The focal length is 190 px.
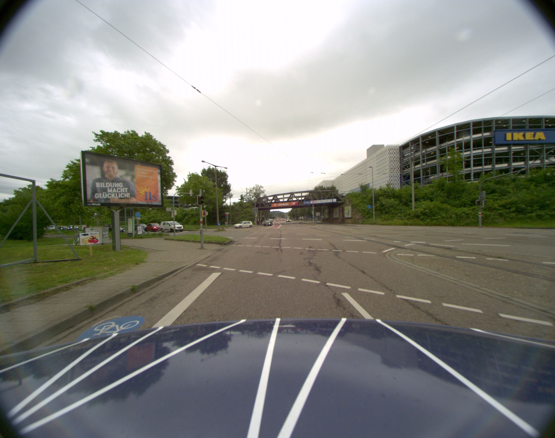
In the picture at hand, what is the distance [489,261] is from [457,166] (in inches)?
1255

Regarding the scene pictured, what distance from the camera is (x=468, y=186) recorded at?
102 ft

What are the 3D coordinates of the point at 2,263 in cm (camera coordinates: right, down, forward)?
(-1096, 167, 773)

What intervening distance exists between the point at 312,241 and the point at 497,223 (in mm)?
25756

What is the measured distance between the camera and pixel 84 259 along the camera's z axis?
8577mm

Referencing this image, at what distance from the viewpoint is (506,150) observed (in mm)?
56571

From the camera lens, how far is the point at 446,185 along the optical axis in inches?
1262

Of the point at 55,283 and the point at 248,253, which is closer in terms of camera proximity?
the point at 55,283

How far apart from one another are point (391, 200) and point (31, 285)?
4136 cm

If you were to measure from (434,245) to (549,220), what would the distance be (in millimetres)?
25030

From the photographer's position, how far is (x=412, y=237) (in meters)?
13.6

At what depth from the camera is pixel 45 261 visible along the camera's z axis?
7.96 m

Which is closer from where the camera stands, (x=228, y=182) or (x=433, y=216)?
(x=433, y=216)

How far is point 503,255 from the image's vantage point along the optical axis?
752cm

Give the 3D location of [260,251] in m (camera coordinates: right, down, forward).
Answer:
(-0.99, 1.64, 10.53)

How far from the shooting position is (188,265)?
25.6ft

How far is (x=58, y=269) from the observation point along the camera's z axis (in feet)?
22.5

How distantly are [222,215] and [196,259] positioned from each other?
5149cm

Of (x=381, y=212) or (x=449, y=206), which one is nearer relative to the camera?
(x=449, y=206)

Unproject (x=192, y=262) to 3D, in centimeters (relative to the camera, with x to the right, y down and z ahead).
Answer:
(-370, 176, 835)

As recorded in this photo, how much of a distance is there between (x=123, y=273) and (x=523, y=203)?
39.3 meters

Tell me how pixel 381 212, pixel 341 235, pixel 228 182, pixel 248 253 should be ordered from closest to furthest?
pixel 248 253, pixel 341 235, pixel 381 212, pixel 228 182

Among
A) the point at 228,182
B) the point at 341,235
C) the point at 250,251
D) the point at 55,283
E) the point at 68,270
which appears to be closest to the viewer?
the point at 55,283
